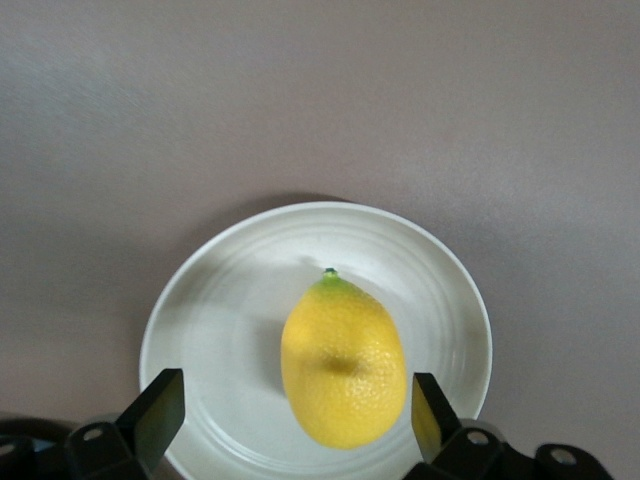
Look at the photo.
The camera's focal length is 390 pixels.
by how far is the lemon near (341, 354) above or below the gripper axis in the wrist cam image
11 mm up
by how far is the cream plate near (218, 315) above or below the gripper axis in the wrist cam image
17 mm up
how far sideways is the cream plate near (218, 315) from the tool tip
49 mm left
